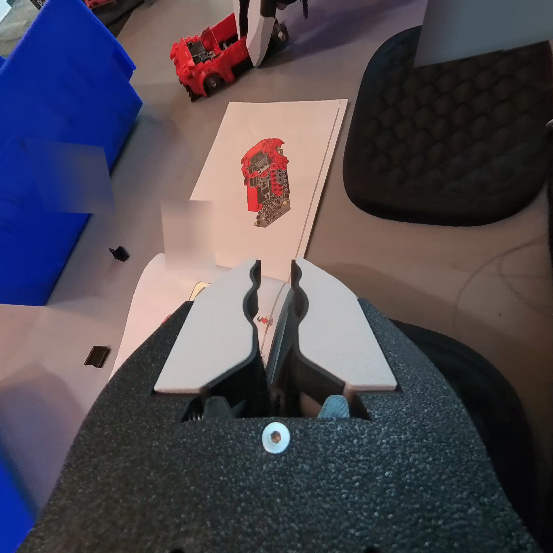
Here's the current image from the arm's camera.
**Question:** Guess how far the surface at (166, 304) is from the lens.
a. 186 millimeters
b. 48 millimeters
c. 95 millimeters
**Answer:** a

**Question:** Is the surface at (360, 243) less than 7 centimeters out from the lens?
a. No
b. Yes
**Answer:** a

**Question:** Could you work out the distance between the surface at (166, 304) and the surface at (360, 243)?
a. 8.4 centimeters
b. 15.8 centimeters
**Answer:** b

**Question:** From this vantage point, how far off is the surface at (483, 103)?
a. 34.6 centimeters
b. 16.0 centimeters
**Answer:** b

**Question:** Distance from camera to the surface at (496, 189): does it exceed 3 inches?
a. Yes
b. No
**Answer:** a

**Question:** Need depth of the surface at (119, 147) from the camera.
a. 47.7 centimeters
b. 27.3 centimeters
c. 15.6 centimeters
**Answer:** b

